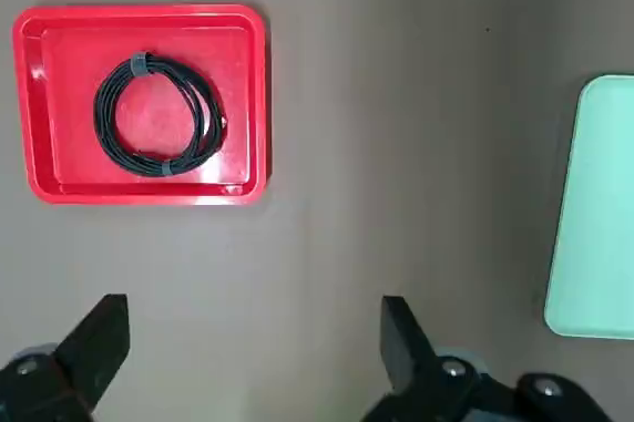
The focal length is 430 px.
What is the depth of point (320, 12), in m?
0.574
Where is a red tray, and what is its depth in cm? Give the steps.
Pixel: (69, 48)
Edges: (20, 107), (265, 103)
Apparent size = √((265 - 20)² + (107 - 103)²) = 245 px
True size ≈ 33.5 cm
Distance = focal length × true size / apparent size = 430 × 33.5 / 245 = 58.8 cm
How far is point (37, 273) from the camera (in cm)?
65.0
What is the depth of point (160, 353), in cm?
66.6
